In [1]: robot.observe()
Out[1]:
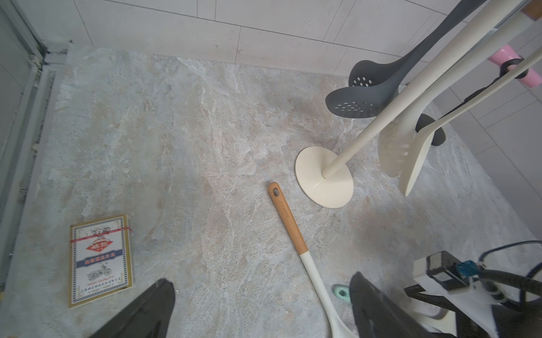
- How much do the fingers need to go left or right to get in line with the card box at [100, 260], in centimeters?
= left: 19.4
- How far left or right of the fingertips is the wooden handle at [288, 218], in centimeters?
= right: 4.1
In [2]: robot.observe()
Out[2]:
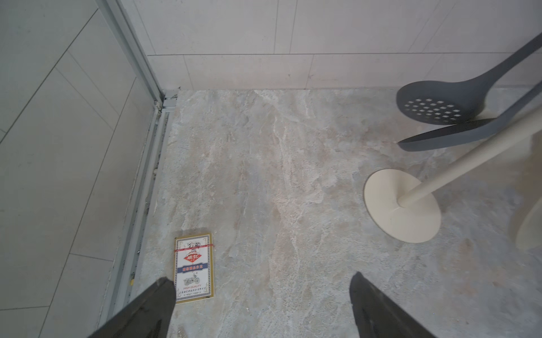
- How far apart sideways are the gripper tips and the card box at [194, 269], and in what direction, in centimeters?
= left: 10.2
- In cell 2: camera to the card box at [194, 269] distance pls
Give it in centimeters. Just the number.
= 28.1
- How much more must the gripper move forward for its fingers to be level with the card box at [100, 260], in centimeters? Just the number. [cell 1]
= 9.7
